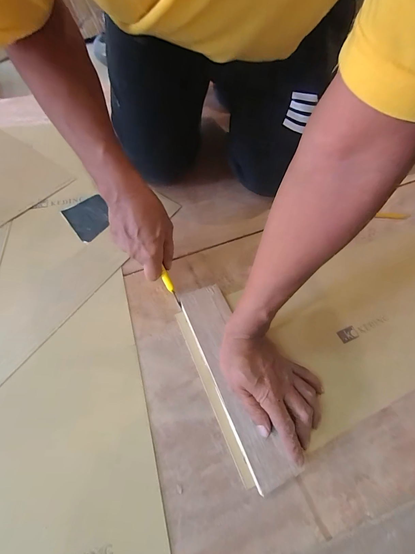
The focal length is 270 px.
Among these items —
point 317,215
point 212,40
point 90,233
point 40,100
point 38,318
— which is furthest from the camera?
point 90,233

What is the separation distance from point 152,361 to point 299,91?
1.532ft

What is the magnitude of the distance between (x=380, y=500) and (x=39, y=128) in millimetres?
887

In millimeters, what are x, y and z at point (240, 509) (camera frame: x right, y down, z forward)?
(36, 254, 299)

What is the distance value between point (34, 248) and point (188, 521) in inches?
17.56

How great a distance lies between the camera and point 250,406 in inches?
12.72

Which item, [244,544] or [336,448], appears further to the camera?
[336,448]

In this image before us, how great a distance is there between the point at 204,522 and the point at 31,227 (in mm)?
506

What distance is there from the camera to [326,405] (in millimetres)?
361

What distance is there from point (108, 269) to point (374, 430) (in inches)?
17.40

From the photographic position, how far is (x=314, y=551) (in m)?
0.28

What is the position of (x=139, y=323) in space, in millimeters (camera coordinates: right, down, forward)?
(-101, 68, 402)

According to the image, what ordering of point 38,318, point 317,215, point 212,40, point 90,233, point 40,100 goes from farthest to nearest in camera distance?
point 90,233, point 38,318, point 40,100, point 212,40, point 317,215

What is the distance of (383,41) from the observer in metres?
0.14

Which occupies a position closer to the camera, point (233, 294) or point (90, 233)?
point (233, 294)

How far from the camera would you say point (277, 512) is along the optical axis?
30.1 centimetres

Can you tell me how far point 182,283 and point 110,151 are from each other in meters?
0.21

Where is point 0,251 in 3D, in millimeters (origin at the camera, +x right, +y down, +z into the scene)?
(-343, -43, 453)

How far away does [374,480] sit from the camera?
325 mm

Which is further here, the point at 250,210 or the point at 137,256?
the point at 250,210

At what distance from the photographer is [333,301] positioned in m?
0.46

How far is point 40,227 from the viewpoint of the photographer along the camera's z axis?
489mm

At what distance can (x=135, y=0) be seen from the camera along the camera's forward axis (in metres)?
0.22
